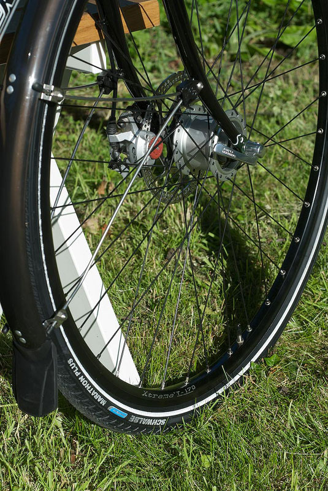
The wheel hub seen at (205,143) lies at roughly one hundred seven centimetres from the camera.
The spoke seen at (141,270) lies at roughly one hundred sixteen centimetres from the camera.
The disc brake rotor lies at roughly one hundred eleven centimetres from the camera.
